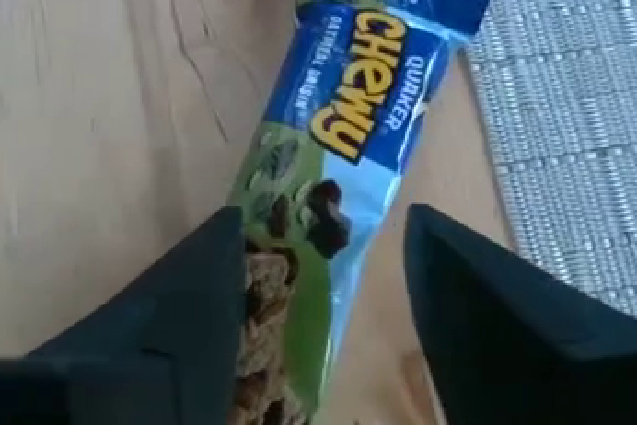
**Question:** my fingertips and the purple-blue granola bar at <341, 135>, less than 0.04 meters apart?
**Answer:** Yes.

